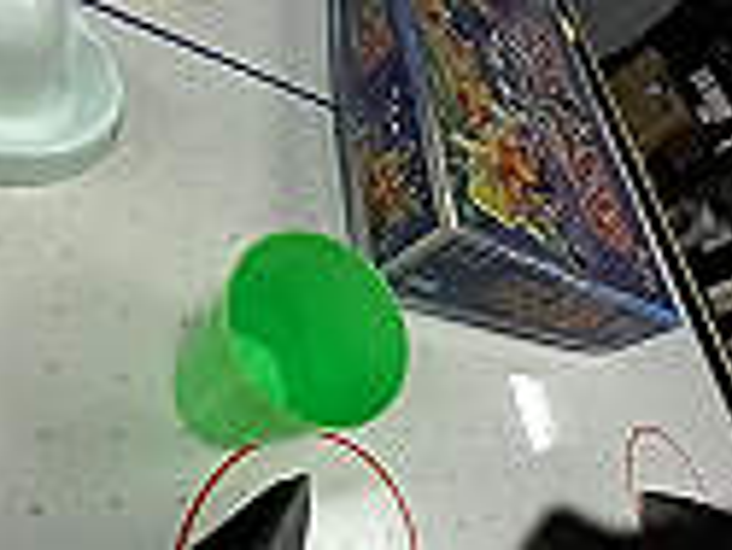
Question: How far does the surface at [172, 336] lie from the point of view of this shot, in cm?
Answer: About 24.7 centimetres.

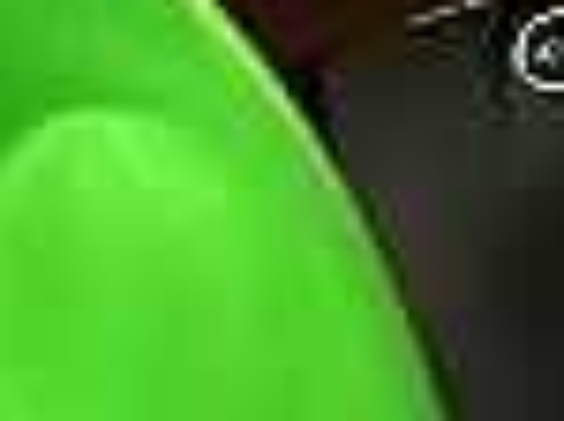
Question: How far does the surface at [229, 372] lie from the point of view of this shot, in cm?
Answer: About 15.8 centimetres.

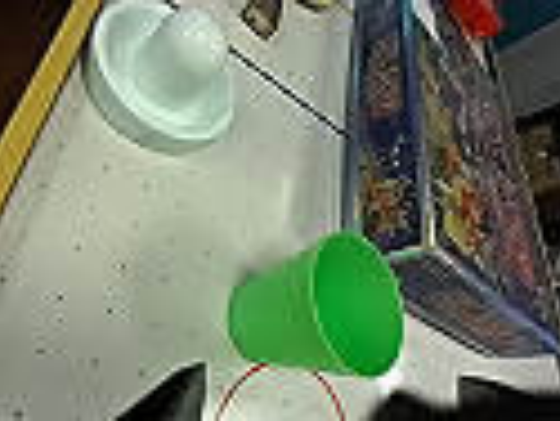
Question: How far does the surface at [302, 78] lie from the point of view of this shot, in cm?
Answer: About 40.0 centimetres.

